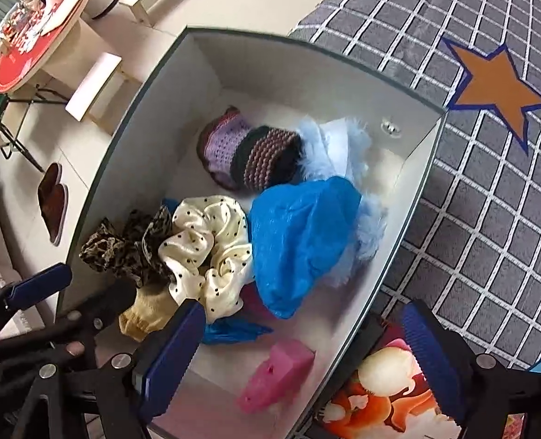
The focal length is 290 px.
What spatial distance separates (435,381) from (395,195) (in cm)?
16.8

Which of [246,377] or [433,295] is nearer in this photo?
[433,295]

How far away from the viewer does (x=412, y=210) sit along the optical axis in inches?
5.60

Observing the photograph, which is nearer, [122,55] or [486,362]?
[486,362]

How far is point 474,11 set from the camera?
229 millimetres

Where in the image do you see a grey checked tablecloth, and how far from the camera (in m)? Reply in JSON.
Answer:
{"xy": [532, 194], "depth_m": 0.198}

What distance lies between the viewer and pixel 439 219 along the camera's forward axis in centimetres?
22.1

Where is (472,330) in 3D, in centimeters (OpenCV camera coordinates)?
(18.2, 10.3, 20.1)

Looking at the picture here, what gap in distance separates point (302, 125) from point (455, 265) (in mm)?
179

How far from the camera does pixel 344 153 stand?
203 mm

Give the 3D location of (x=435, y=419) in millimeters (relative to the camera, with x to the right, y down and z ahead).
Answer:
(114, 146, 143)

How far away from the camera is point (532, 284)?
0.19 m

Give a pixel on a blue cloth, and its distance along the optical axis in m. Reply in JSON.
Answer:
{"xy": [300, 242], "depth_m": 0.155}

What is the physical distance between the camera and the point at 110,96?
98.5 cm

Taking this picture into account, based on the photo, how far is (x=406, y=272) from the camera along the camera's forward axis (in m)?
0.22

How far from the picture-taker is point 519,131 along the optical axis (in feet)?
0.68

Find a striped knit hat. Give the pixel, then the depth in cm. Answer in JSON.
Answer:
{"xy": [249, 156], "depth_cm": 19.9}

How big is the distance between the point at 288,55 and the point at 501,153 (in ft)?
0.73

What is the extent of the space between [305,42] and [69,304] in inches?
10.56
